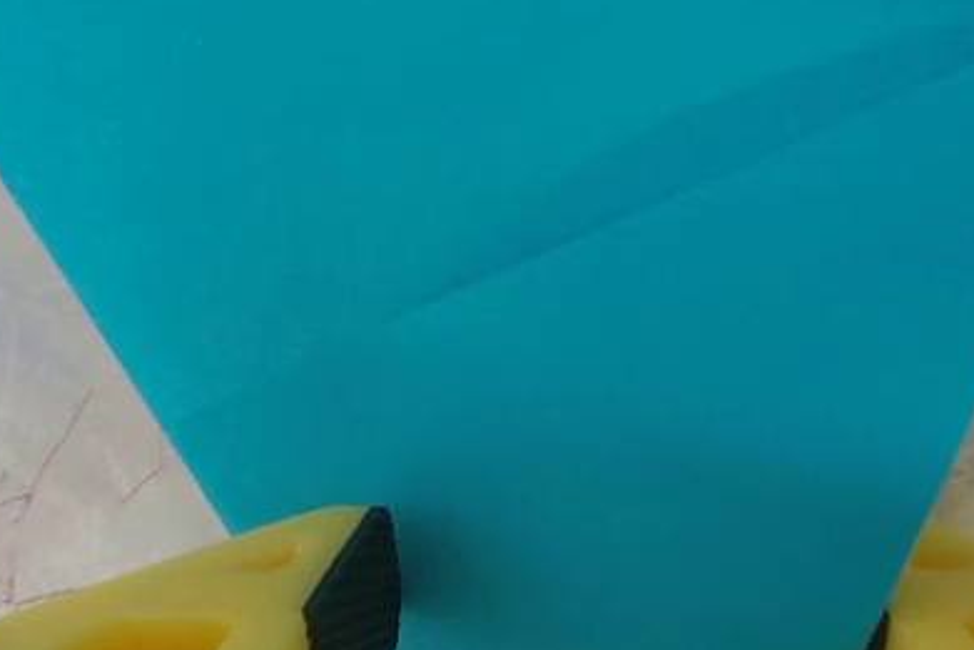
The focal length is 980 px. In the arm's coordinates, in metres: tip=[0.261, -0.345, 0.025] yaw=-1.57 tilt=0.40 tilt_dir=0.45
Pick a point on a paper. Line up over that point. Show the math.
Paper: at (554, 36)
Where the gripper would land: (594, 557)
Error right in the image: about -0.002 m
Error up in the image: about 0.049 m
Image right, in the arm's axes = (cos(yaw), sin(yaw)) = (cos(-1.57), sin(-1.57)) = (0.001, -1.000)
Image up, in the arm's axes = (-sin(yaw), cos(yaw)) = (1.000, 0.001)
Move = error right * image right + error up * image up = -0.002 * (0.001, -1.000) + 0.049 * (1.000, 0.001) = (0.049, 0.002) m
New position = tip + move = (0.261, -0.345) + (0.049, 0.002) = (0.310, -0.343) m
Distance to move = sqrt(0.049^2 + 0.002^2) = 0.049 m
Already lined up (within 0.02 m)? 0.049 >= 0.02, so no
